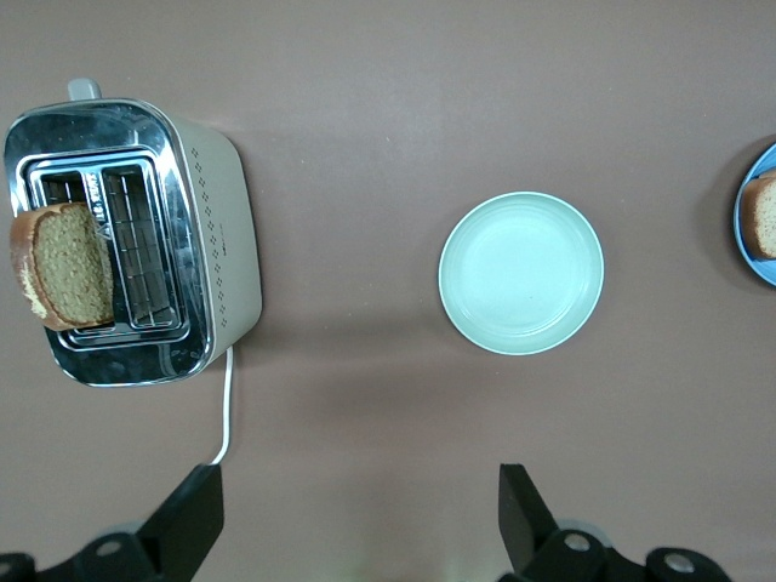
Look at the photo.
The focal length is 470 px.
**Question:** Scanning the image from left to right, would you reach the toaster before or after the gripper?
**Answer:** before

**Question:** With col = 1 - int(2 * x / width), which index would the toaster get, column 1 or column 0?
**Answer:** column 1

